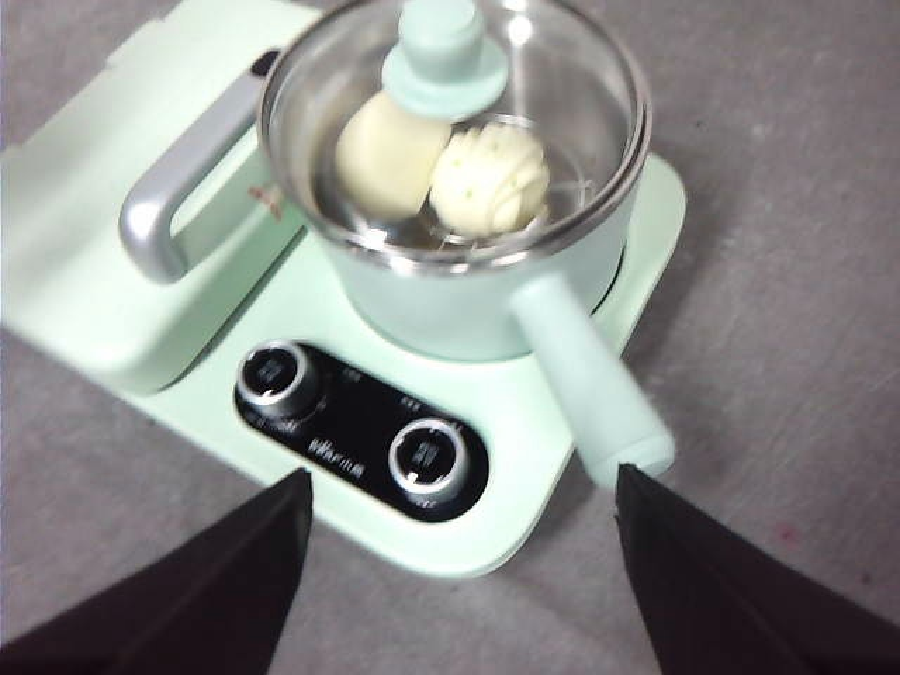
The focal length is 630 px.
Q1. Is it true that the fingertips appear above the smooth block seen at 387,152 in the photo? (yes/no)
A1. No.

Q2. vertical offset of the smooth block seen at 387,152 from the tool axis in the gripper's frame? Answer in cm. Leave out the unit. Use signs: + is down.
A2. -4.5

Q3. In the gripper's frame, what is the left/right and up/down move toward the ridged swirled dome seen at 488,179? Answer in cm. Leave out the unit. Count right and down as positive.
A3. [1.2, -3.5]

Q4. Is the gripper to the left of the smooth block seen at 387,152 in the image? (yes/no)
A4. No.

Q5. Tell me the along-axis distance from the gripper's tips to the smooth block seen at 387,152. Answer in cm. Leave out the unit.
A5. 19.4

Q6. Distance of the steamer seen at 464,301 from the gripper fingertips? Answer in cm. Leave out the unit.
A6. 13.7

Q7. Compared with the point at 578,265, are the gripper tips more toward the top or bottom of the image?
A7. Bottom.

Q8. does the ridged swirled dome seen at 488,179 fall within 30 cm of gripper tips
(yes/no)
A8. Yes.

